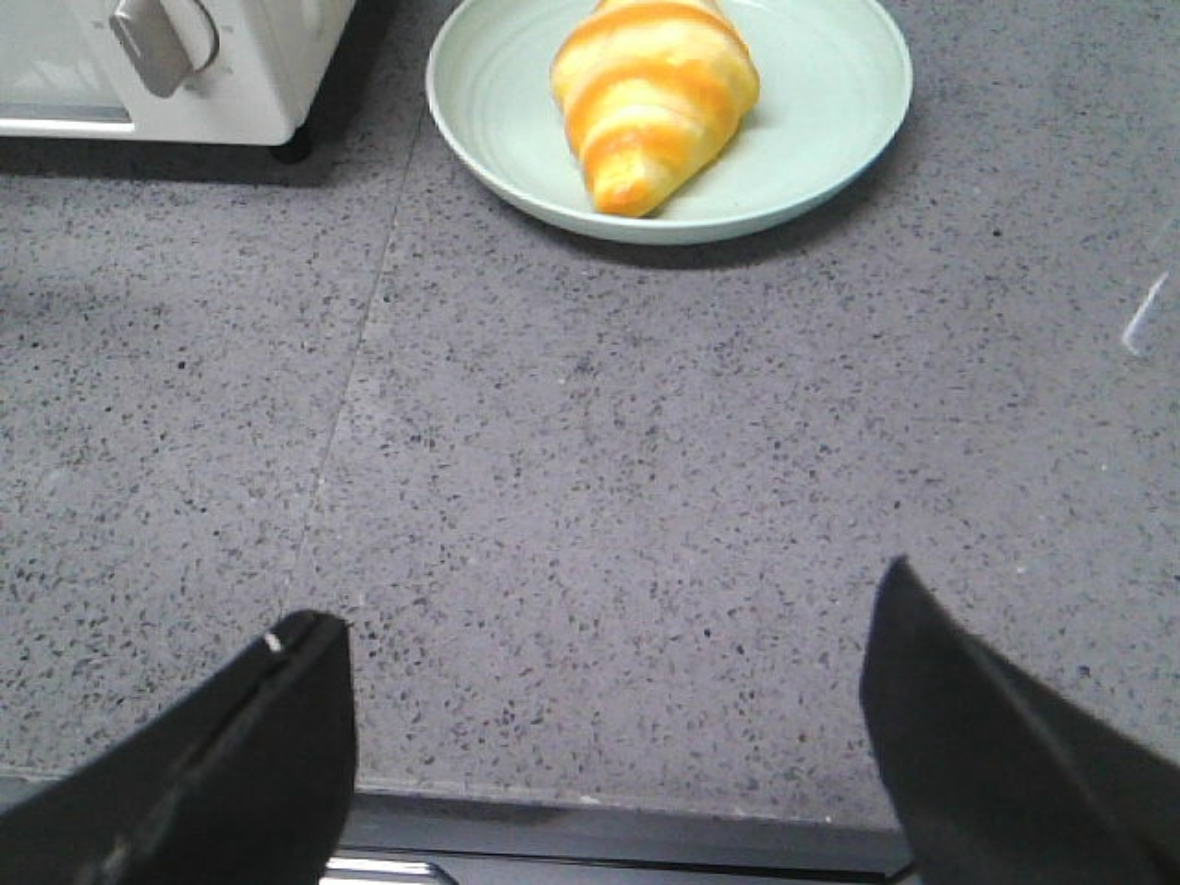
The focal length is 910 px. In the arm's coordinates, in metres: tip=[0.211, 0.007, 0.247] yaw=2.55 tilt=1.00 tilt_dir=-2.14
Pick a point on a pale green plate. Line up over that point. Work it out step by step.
Pale green plate: at (830, 56)
Spot straight below the gripper: (638, 882)
Error right in the image ≈ 0.100 m
Error up in the image ≈ 0.321 m
Image right, in the arm's axes = (cos(yaw), sin(yaw)) = (cos(2.55), sin(2.55)) = (-0.830, 0.558)
Image up, in the arm's axes = (-sin(yaw), cos(yaw)) = (-0.558, -0.830)
Move = error right * image right + error up * image up = 0.100 * (-0.830, 0.558) + 0.321 * (-0.558, -0.830) = (-0.262, -0.211) m
Target = tip + move = (0.211, 0.007) + (-0.262, -0.211) = (-0.051, -0.204) m
Length of the move = sqrt((-0.262)^2 + (-0.211)^2) = 0.336 m
Lined up already (within 0.02 m)? 0.336 >= 0.02, so no
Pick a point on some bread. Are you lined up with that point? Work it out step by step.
Bread: at (653, 82)
Spot straight below the gripper: (638, 882)
Error right in the image ≈ 0.019 m
Error up in the image ≈ 0.262 m
Image right, in the arm's axes = (cos(yaw), sin(yaw)) = (cos(2.55), sin(2.55)) = (-0.830, 0.558)
Image up, in the arm's axes = (-sin(yaw), cos(yaw)) = (-0.558, -0.830)
Move = error right * image right + error up * image up = 0.019 * (-0.830, 0.558) + 0.262 * (-0.558, -0.830) = (-0.162, -0.207) m
Target = tip + move = (0.211, 0.007) + (-0.162, -0.207) = (0.049, -0.200) m
Length of the move = sqrt((-0.162)^2 + (-0.207)^2) = 0.263 m
Lined up (within 0.02 m)? 0.263 >= 0.02, so no
